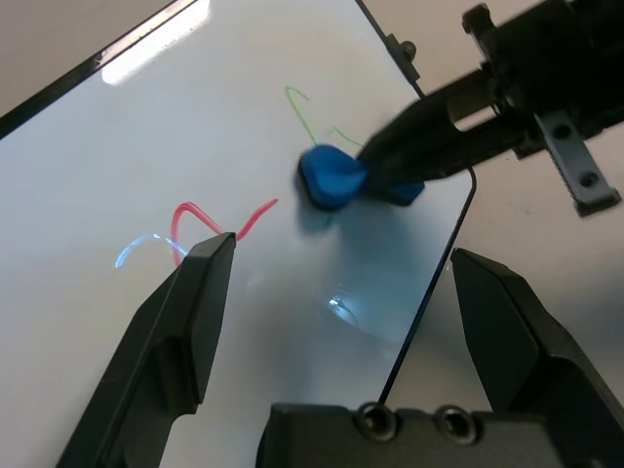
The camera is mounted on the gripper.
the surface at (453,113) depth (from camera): 175 mm
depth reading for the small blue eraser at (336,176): 210 mm
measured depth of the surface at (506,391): 88 mm
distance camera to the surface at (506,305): 92 mm
